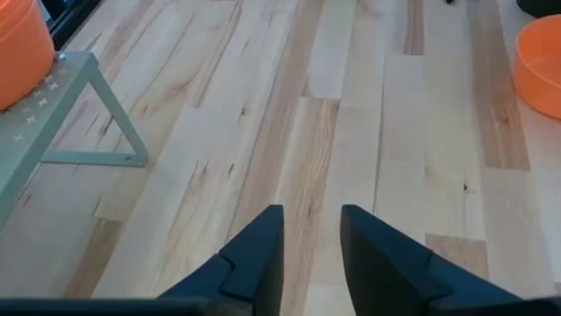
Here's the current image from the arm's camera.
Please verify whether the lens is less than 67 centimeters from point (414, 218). Yes.
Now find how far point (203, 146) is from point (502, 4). ~42.0 centimeters.
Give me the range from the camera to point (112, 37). ~54.5 centimeters.
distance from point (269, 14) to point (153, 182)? ~29.3 centimeters.
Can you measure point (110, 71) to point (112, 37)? ~8.0 centimeters.
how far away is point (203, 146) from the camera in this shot ~40.0 centimeters.
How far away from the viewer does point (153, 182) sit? ~38.0 centimeters.
